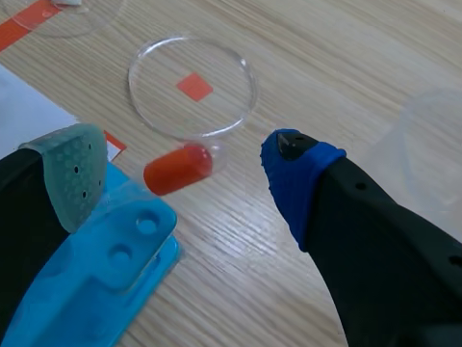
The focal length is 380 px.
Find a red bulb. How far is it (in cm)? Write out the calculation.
Position in the image: (178, 170)
Edges: (170, 152), (185, 186)
Size in the image = sqrt((185 - 170)^2 + (186 - 152)^2) = 37 px
Actual size: about 1.2 cm
Distance = focal length * actual size / size in the image = 380 * 1.2 / 37 = 12.3 cm
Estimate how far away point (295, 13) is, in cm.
33.3
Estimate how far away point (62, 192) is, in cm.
11.5
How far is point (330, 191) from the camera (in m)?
0.099
